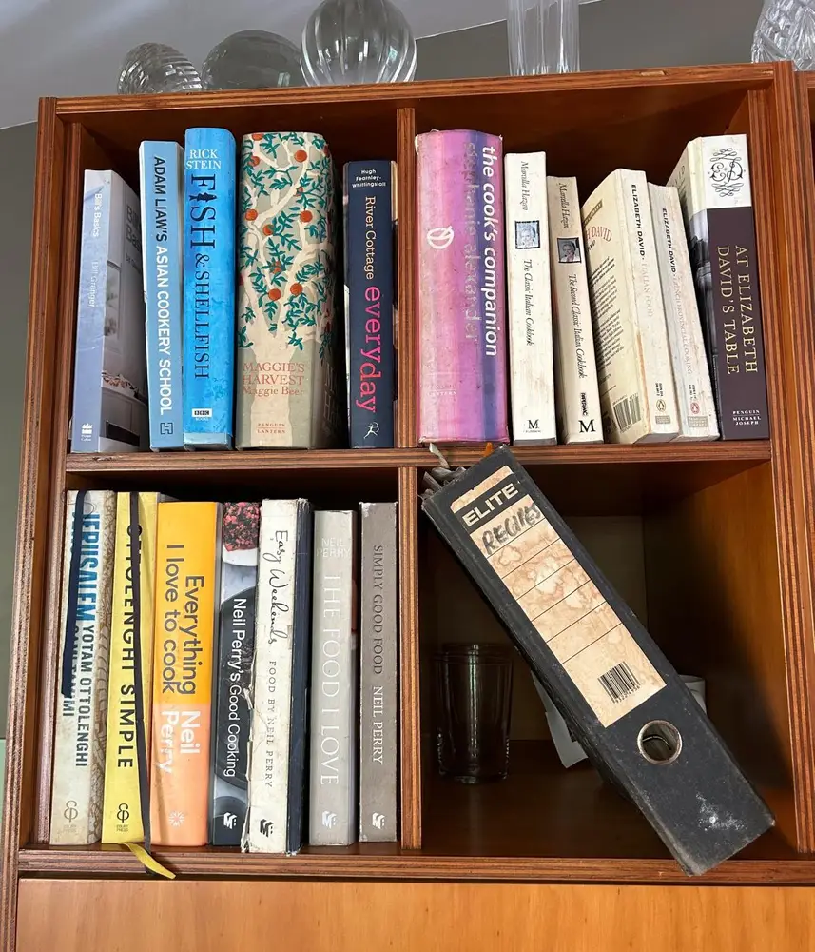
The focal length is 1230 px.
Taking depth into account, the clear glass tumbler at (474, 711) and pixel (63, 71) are 82.6 cm apart.
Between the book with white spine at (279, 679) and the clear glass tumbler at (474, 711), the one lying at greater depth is the clear glass tumbler.
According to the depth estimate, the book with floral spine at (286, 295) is 96.8 cm from the camera.
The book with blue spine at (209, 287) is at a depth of 96.5 cm.
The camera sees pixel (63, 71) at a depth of 134.9 cm.
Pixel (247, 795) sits 91.7 cm from the camera.
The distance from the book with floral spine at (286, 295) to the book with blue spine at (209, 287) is 6.1 cm.
